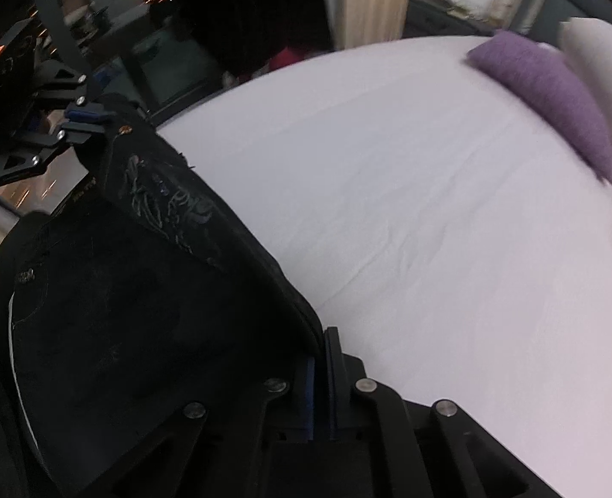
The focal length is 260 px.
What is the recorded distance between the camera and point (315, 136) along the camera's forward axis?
0.305m

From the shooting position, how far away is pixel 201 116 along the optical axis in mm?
333

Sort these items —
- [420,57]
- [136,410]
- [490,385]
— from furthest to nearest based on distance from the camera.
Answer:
[420,57], [490,385], [136,410]

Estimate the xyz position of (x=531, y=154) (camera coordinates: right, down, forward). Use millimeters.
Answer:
(381, -172, 314)

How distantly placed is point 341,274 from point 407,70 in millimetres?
407

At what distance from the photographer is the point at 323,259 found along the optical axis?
0.800 feet

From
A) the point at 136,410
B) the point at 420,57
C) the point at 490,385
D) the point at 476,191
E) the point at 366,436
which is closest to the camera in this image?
the point at 366,436

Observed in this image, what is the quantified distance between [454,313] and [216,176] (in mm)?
290

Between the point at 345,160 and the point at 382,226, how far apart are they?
91 mm

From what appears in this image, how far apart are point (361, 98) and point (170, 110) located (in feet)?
4.050

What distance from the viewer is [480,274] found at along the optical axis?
0.236 m

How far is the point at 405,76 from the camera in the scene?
37.1cm

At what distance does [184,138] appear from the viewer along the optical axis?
31.6 centimetres

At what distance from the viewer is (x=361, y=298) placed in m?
0.229

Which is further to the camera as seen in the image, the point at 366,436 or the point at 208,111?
the point at 208,111

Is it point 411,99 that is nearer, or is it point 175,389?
point 175,389

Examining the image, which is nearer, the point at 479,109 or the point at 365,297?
the point at 365,297

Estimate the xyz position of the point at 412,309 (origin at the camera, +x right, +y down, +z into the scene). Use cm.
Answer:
(9.6, 5.5, 22.4)

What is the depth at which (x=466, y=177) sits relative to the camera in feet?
0.931

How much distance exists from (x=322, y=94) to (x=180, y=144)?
209mm

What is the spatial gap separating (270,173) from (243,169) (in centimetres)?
3.4

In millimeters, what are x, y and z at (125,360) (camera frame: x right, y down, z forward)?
(-139, 81, 154)

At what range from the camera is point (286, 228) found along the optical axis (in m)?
0.257
